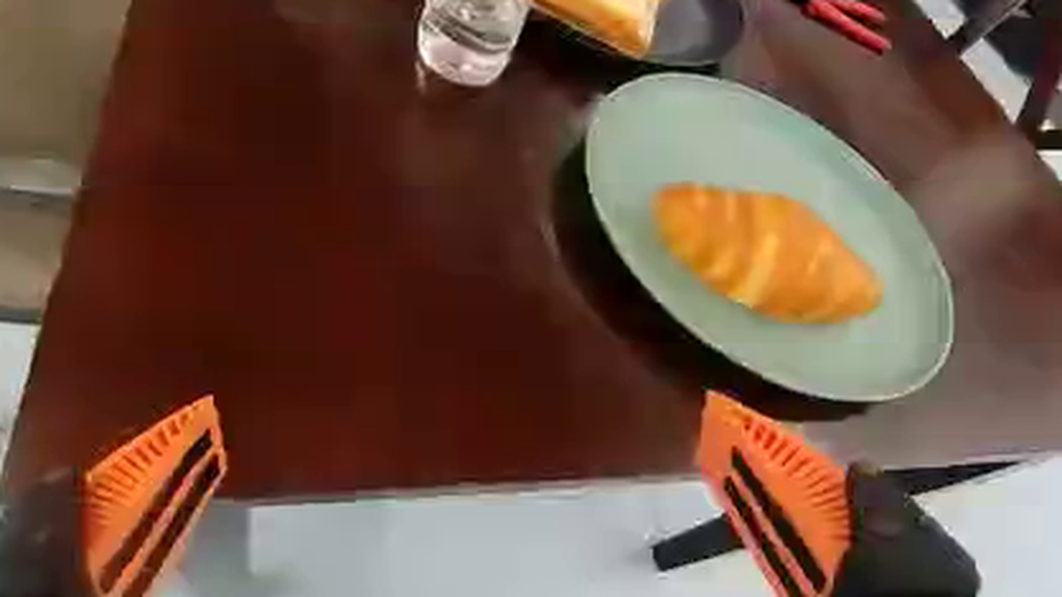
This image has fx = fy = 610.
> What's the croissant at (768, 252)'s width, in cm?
That'd be about 6.9cm.
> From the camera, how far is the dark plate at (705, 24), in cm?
Looks like 52.2cm.
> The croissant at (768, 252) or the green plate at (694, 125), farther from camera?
The green plate is more distant.
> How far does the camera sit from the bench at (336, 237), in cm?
That's 30.3cm.
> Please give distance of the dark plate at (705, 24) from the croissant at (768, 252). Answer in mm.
That's roughly 281mm.
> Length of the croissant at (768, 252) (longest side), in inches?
My estimate is 5.3in.
